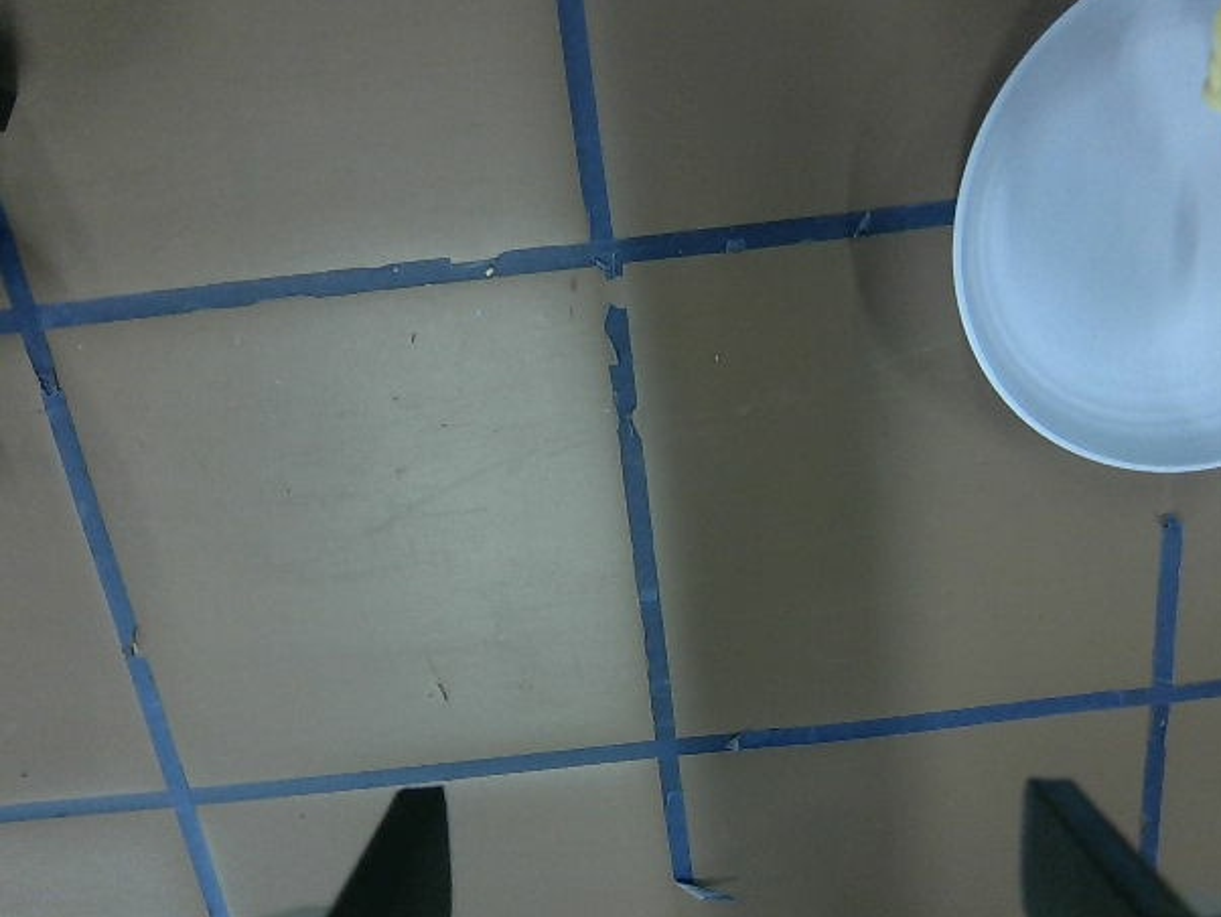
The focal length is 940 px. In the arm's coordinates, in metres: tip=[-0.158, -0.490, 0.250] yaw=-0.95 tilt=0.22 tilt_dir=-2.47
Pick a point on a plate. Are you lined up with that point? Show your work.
Plate: pixel (1120, 317)
Where the gripper would land: (675, 408)
Gap right in the picture ≈ 0.188 m
Gap up in the picture ≈ 0.038 m
Picture right, in the arm's axes = (cos(yaw), sin(yaw)) = (cos(-0.95), sin(-0.95)) = (0.582, -0.813)
Picture up, in the arm's axes = (-sin(yaw), cos(yaw)) = (0.813, 0.582)
Move = gap right × picture right + gap up × picture up = 0.188 × (0.582, -0.813) + 0.038 × (0.813, 0.582) = (0.140, -0.131) m
New position = tip + move = (-0.158, -0.490) + (0.140, -0.131) = (-0.018, -0.621) m
Distance to move = √(0.140² + (-0.131)²) = 0.192 m
Lined up (within 0.02 m)? 0.192 ≥ 0.02, so no
